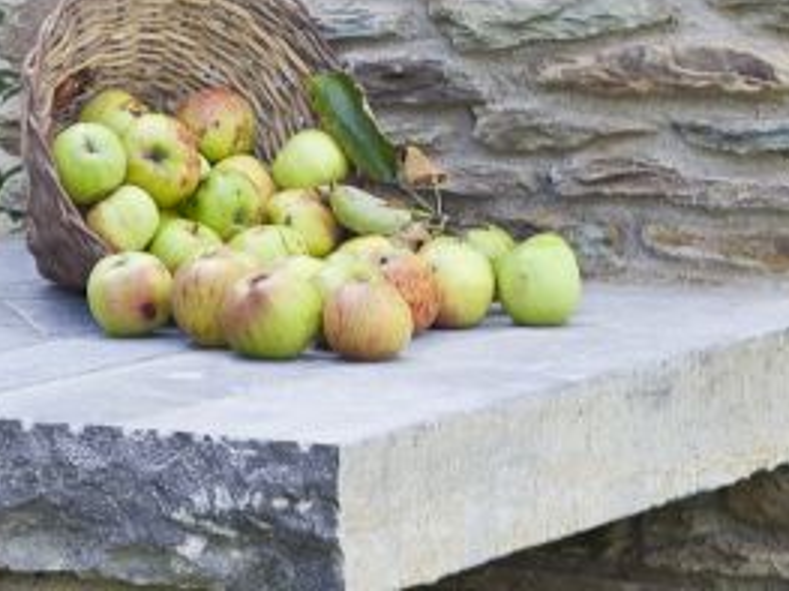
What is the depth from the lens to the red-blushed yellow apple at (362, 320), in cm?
382.6
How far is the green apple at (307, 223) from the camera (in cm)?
423.4
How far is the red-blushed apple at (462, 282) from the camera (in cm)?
407.4
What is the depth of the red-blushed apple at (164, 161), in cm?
419.5
